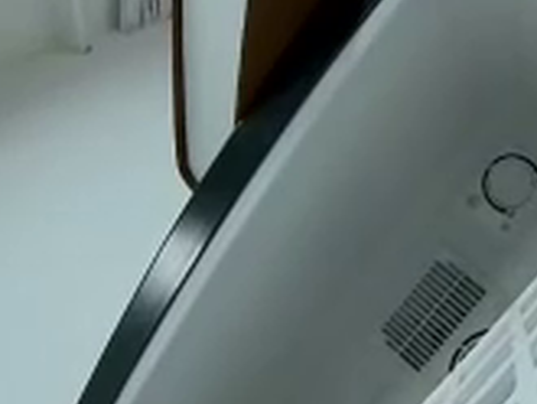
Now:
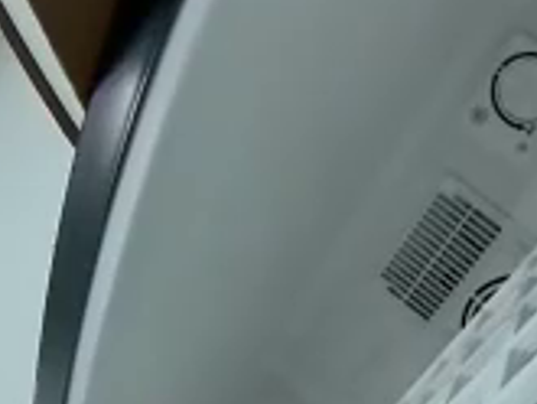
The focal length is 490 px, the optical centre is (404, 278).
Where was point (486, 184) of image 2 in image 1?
[475, 255]
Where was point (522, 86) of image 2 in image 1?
[506, 180]
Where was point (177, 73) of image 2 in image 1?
[318, 105]
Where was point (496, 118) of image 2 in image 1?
[485, 204]
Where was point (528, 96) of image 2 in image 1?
[511, 187]
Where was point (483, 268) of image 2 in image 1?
[468, 324]
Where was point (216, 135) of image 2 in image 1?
[320, 158]
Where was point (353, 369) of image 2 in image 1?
out of view
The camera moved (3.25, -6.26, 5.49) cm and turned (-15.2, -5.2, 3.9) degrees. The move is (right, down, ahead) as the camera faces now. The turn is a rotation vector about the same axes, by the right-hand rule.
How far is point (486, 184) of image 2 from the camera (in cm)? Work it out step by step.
Same point in image 1: (475, 255)
Lens distortion: small
Without the rotation = (475, 255) rotated by (15.2, 5.2, -3.9) degrees = (520, 111)
Disparity in y = 111 - 184 = -73 px
Pixels from centre = 111 - 278 = -167 px
Depth = (focal length * move down - pixels from centre * move ahead) / disparity = (490 * (-6.26) - (-167) * 5.49) / (-73) = (-3067.4 - (-916.83)) / (-73) = -2150.57 / (-73) = 29.5 cm
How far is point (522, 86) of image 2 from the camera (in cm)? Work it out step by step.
Same point in image 1: (506, 180)
Lens distortion: too large to triangulate
Estimated depth ≈ 27.4 cm
